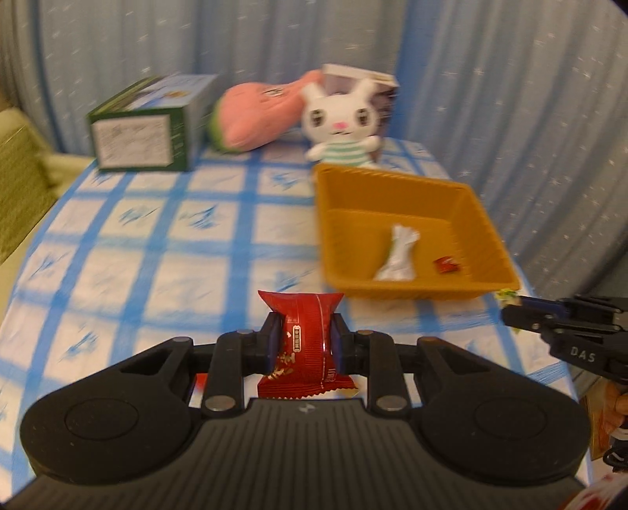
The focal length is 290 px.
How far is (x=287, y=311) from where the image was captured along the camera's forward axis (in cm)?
14.1

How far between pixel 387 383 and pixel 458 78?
79.8 cm

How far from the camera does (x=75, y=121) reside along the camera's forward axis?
825 mm

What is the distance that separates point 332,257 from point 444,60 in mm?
649

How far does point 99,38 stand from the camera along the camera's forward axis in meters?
0.59

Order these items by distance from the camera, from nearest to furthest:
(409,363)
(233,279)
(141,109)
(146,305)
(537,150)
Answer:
1. (409,363)
2. (146,305)
3. (233,279)
4. (141,109)
5. (537,150)

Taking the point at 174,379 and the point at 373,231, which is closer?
the point at 174,379

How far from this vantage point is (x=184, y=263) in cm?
34.9

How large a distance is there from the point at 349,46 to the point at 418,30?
207 mm

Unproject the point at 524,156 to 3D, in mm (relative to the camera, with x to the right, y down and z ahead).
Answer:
(647, -273, 658)

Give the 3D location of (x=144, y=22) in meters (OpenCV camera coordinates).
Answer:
(-0.460, -0.643, 0.545)

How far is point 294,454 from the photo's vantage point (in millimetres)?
46

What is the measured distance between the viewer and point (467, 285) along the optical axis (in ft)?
0.99

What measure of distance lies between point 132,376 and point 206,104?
588 mm

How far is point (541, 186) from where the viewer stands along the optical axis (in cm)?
72.6

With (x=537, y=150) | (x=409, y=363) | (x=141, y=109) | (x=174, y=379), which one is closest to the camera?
(x=174, y=379)

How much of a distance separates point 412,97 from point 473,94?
0.17 metres

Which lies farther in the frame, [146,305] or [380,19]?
[380,19]

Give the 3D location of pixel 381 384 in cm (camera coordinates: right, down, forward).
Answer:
(1.9, 3.5, 6.8)

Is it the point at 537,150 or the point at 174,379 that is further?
the point at 537,150

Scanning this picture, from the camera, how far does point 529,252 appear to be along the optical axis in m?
0.93

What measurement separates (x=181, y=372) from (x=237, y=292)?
0.856 ft

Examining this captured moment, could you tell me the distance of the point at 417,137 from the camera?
0.74m
